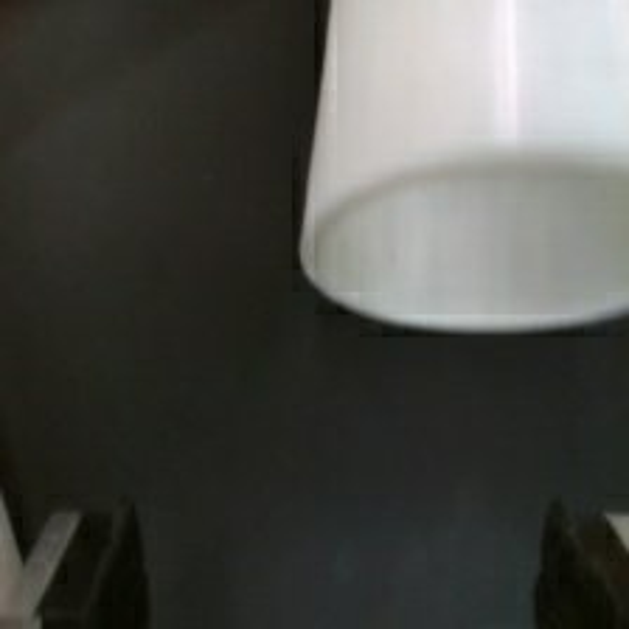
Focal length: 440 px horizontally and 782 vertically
Which of the point at (49, 313) or the point at (445, 515) is the shorter distance from the camera?
The point at (49, 313)

At what distance from the camera does the point at (71, 470) appear?
About 124 mm

The point at (49, 237) and the point at (49, 313): distance?
About 12 mm

